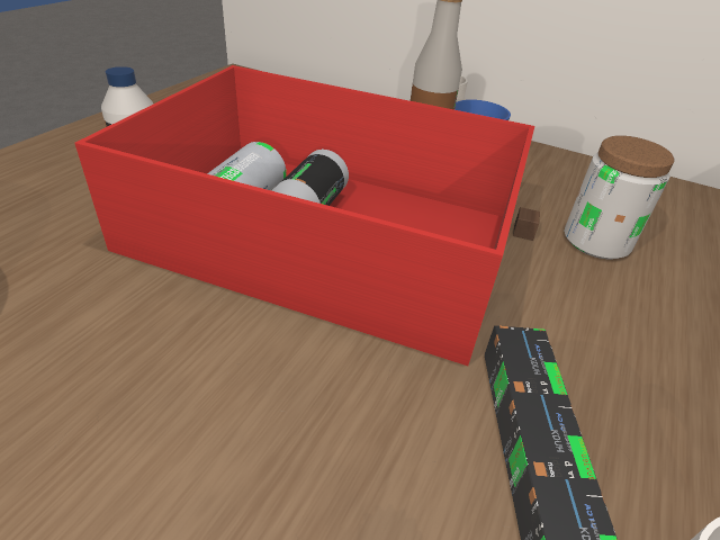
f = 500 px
Query: which of the surface at (493, 446) and the surface at (654, 190) does the camera see from farther away
Tell me briefly.
Result: The more distant is the surface at (654, 190).
Query: How much distance separates the camera from the jar at pixel (618, 196)? Roughly is fine. Tell me briefly.
Result: Its depth is about 52 centimeters.
Query: The block at pixel (527, 224) — depth? Roughly is fine. Tell me briefly.
Result: About 58 centimeters.
Query: Depth difference? the surface at (354, 113) vs. the surface at (61, 496). Roughly is fine. Tell me briefly.
Result: Looks like 29 centimeters.
Query: please estimate depth for the surface at (296, 163)
Roughly is fine. Tell me briefly.
Result: The depth is 68 centimeters.
